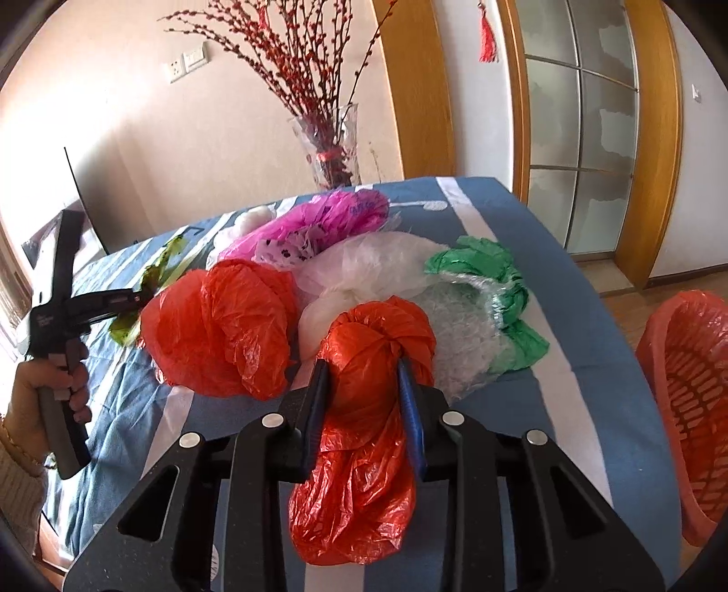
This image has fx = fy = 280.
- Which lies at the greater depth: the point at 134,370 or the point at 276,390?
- the point at 134,370
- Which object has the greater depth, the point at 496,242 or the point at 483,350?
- the point at 496,242
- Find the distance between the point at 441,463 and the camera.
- 64 millimeters
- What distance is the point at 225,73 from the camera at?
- 563 millimeters
